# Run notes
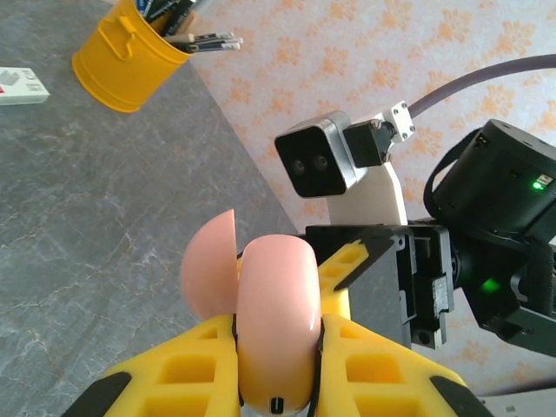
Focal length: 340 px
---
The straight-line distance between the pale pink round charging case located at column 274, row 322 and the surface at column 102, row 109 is 41.3 centimeters.
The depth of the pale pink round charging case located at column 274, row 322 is 7.3 centimeters.
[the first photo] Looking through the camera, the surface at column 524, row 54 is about 52.0 centimeters away.
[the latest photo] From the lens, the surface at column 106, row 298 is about 29.5 centimeters away.
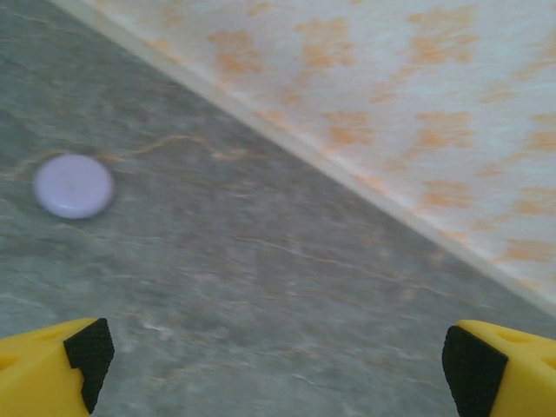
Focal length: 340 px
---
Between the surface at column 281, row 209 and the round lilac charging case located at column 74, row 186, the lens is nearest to the round lilac charging case located at column 74, row 186.
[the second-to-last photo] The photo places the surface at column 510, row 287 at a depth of 22.2 centimeters.
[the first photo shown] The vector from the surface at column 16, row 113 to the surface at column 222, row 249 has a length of 31.6 centimeters.
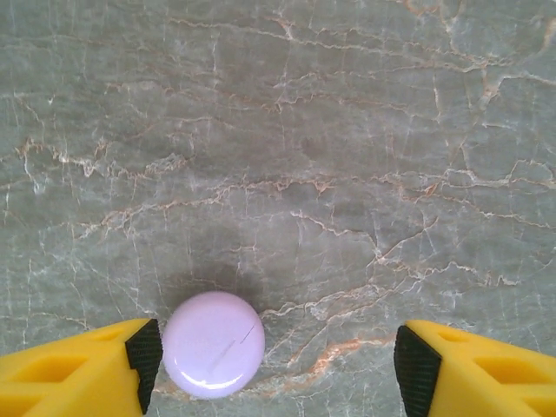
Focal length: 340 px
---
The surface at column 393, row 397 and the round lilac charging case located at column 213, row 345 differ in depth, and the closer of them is the round lilac charging case located at column 213, row 345.
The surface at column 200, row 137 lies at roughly 18.9 centimeters from the camera.
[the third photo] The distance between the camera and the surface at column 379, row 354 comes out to 19.2 centimeters.
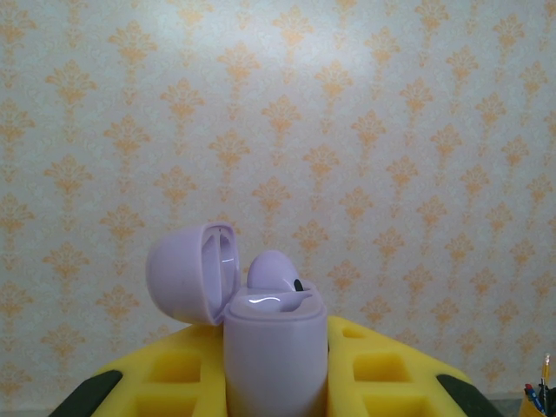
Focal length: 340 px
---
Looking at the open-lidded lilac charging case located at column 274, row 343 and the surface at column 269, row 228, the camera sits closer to the open-lidded lilac charging case located at column 274, row 343.
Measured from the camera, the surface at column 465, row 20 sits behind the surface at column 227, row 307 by 47.1 centimeters.
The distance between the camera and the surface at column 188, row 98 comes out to 48.0 centimeters.
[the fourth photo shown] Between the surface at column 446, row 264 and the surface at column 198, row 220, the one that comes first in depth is the surface at column 198, row 220.
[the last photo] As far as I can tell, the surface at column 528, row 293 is 66.7 centimeters from the camera.
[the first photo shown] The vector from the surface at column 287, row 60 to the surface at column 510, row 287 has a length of 56.0 centimeters.
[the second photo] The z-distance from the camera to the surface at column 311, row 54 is 31.8 centimeters.
